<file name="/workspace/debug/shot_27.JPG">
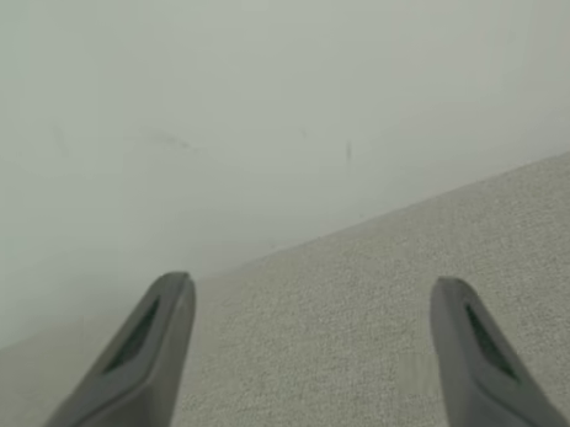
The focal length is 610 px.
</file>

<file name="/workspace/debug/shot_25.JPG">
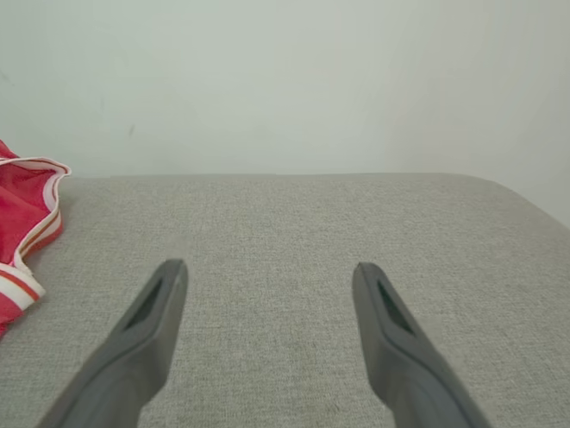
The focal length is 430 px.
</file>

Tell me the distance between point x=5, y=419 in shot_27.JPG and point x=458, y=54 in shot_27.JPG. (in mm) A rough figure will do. 461 mm.
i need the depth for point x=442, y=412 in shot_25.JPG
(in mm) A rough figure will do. 68 mm.
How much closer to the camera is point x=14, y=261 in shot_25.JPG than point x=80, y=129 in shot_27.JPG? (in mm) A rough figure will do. 376 mm.
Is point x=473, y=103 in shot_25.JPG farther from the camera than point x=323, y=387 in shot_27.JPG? Yes.
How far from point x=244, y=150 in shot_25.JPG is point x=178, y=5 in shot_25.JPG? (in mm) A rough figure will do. 208 mm.
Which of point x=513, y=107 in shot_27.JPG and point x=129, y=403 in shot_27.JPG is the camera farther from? Point x=513, y=107 in shot_27.JPG.
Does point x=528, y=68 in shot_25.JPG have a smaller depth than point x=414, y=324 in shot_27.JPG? No.
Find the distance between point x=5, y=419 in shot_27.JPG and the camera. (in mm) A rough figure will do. 420 mm.
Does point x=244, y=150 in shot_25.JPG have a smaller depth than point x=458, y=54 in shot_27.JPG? No.
